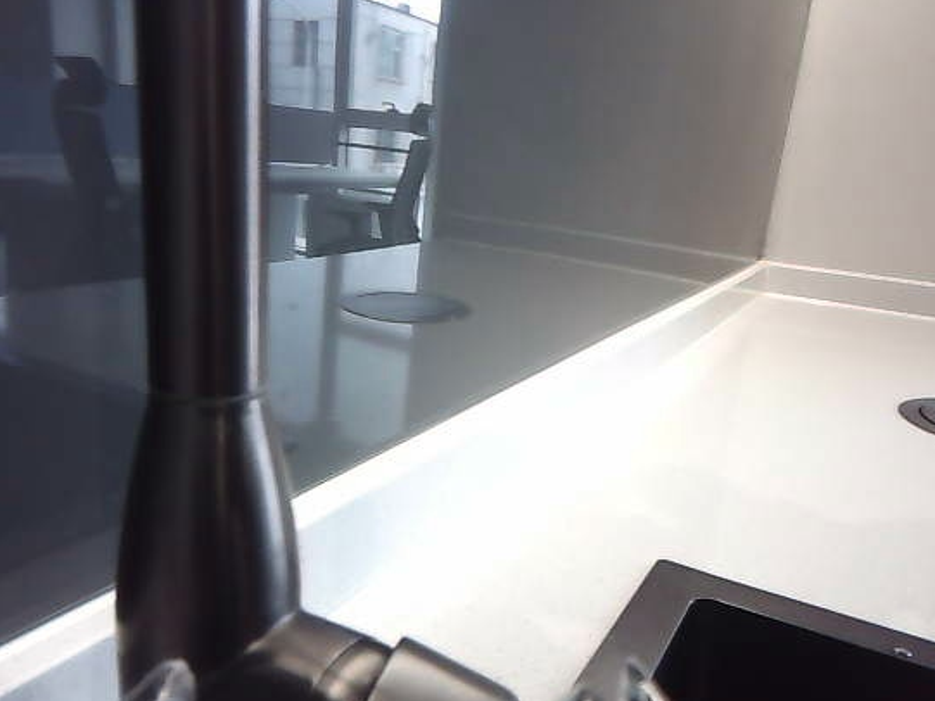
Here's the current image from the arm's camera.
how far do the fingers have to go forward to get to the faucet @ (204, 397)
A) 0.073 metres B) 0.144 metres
A
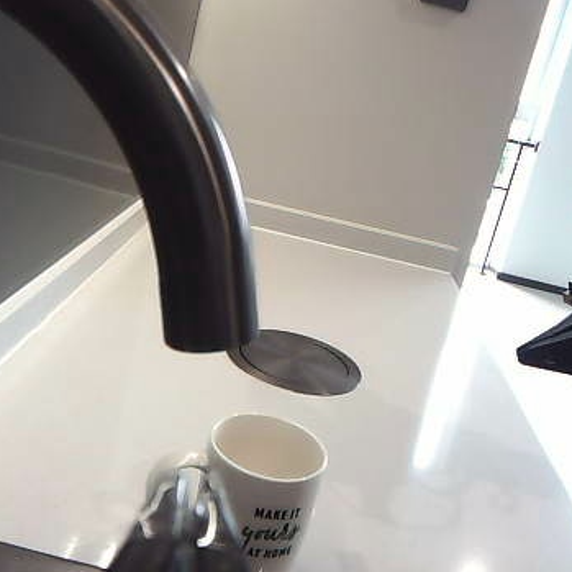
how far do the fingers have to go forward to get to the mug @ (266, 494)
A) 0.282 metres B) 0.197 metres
A
